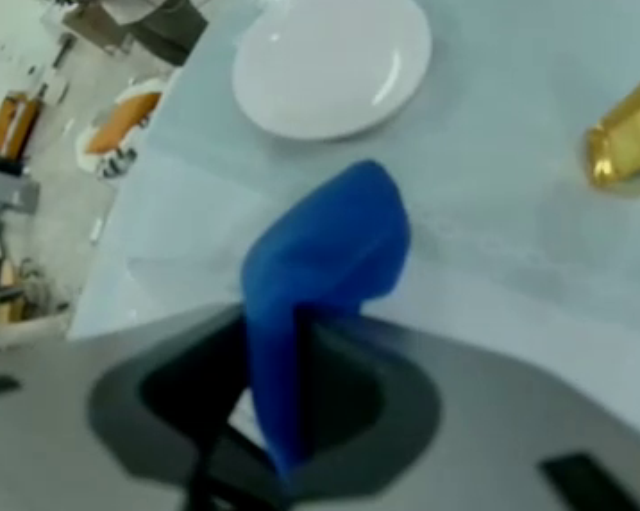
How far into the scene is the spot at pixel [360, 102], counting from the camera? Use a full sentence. The distance from the camera to the spot at pixel [360, 102] comes out to 14.5 cm.
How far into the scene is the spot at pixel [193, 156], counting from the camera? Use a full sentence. The distance from the camera to the spot at pixel [193, 156] comes out to 19.8 cm.
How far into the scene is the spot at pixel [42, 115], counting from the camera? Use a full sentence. The distance from the camera to the spot at pixel [42, 115] comes out to 247.2 cm.
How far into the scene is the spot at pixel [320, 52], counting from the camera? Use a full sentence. The distance from the camera to the spot at pixel [320, 52] comes out to 14.9 cm.
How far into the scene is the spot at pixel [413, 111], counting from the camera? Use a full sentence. The distance from the camera to the spot at pixel [413, 111] comes out to 15.4 cm.
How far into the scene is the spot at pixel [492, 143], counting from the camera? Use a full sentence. The distance from the camera to the spot at pixel [492, 143] comes out to 14.4 cm.
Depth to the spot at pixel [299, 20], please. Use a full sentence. In this image, the depth of the spot at pixel [299, 20] is roughly 15.1 cm.
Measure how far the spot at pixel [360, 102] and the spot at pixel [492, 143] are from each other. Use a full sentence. Going straight from the spot at pixel [360, 102] to the spot at pixel [492, 143] covers 8.6 cm.
